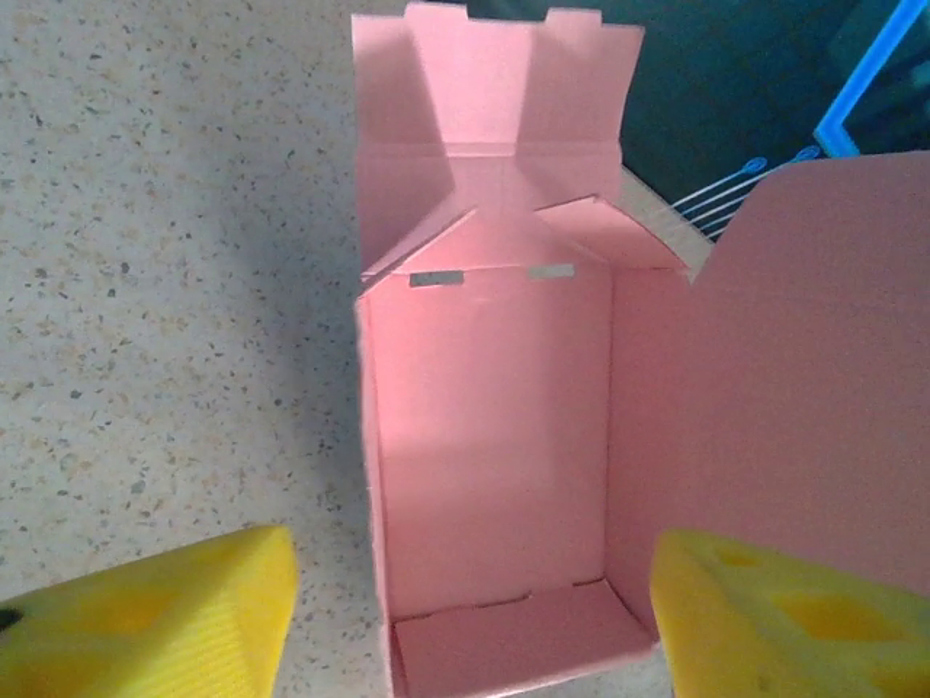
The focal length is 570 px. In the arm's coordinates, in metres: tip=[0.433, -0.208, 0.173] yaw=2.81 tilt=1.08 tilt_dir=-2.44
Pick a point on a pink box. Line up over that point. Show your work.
Pink box: at (570, 403)
Where the gripper would land: (165, 563)
Offset right in the picture: about 0.114 m
Offset up in the picture: about 0.062 m
Picture right, in the arm's axes = (cos(yaw), sin(yaw)) = (cos(2.81), sin(2.81)) = (-0.946, 0.326)
Picture up, in the arm's axes = (-sin(yaw), cos(yaw)) = (-0.326, -0.946)
Move = offset right * picture right + offset up * picture up = 0.114 * (-0.946, 0.326) + 0.062 * (-0.326, -0.946) = (-0.128, -0.021) m
Goal = tip + move = (0.433, -0.208) + (-0.128, -0.021) = (0.305, -0.229) m
Distance to move = sqrt((-0.128)^2 + (-0.021)^2) = 0.130 m
Lined up already (within 0.02 m)? 0.130 >= 0.02, so no
